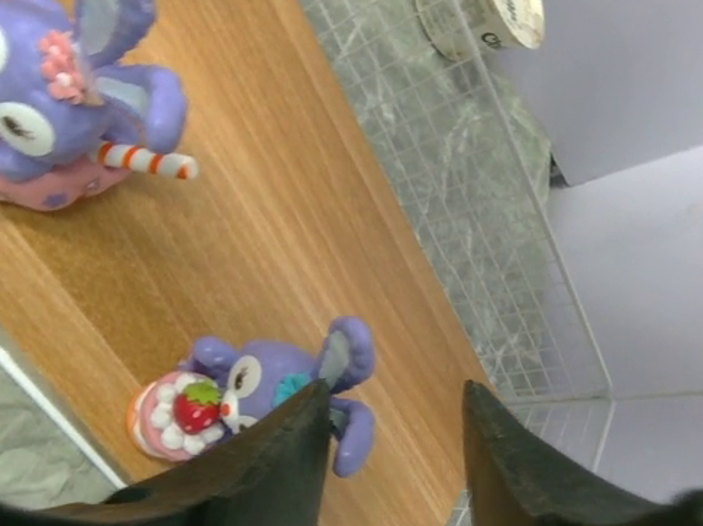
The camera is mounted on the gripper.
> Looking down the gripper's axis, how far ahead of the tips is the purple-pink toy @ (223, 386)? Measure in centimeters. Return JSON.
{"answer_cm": 1.3}
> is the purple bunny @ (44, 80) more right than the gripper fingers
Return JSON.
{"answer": false}
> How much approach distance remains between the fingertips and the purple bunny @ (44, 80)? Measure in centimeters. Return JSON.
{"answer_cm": 3.5}
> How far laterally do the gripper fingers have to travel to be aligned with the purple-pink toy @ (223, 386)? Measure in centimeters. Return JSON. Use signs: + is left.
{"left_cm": 5.2}
